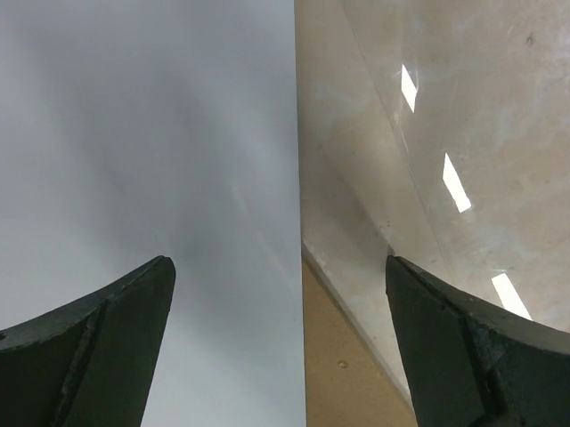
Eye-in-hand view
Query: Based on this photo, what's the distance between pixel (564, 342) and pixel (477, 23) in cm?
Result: 8.9 cm
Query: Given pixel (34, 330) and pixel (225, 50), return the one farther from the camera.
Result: pixel (225, 50)
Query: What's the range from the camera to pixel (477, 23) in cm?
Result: 11.1 cm
